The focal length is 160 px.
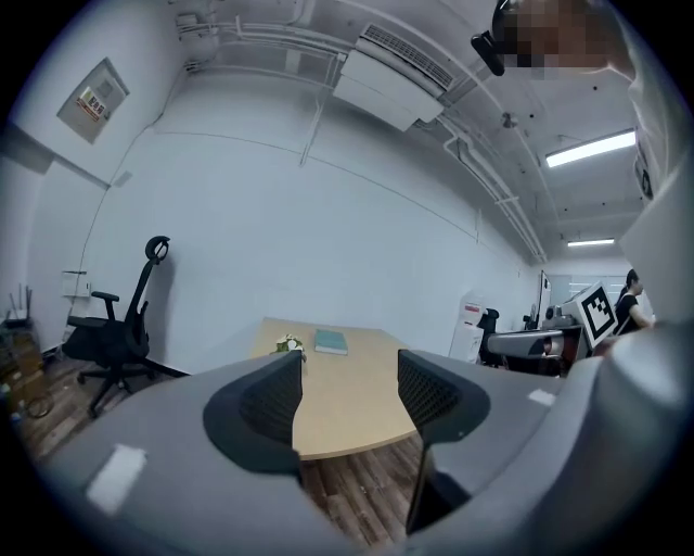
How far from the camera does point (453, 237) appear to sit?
1.843 metres

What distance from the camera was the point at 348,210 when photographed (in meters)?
1.329

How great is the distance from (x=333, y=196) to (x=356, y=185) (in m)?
0.254

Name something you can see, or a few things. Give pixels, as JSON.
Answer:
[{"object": "plant", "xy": [288, 345]}]

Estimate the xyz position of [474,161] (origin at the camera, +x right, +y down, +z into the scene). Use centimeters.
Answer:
(144.2, -131.9, 137.0)

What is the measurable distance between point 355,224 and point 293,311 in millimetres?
866

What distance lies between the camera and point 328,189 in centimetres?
126.2

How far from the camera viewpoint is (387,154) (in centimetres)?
148.3

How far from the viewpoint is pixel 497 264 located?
7.775 ft

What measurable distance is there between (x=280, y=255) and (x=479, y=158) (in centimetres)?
226.4

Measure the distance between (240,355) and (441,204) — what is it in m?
2.574

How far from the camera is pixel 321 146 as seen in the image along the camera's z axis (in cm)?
123.4

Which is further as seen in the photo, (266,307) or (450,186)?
(450,186)

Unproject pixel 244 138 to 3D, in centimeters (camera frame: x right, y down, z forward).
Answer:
(-86.8, -114.6, 98.1)

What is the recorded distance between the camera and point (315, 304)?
1.240 metres

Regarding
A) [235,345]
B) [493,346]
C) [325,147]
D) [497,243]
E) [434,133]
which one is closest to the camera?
[493,346]

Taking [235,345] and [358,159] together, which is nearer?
[235,345]

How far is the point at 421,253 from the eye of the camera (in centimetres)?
162.6
